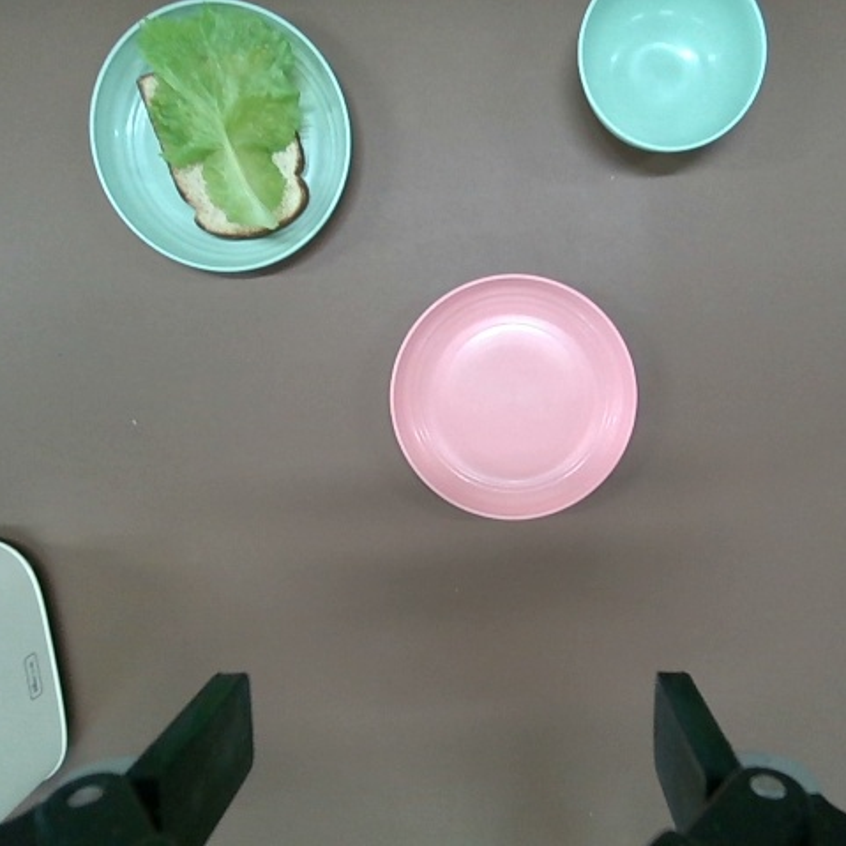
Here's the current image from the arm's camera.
on the wrist cam picture how far up or down is the plate located at (514, 387) from where the fingers aim
[inches] Answer in JSON. Count down as positive. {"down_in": -2.4}
Determine if the end effector, advanced 40 inches along its pointing direction, would still be short of the plate located at (514, 387). Answer in JSON. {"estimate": false}
Left or right of the gripper: the plate located at (514, 387)? Answer in JSON. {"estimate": "right"}
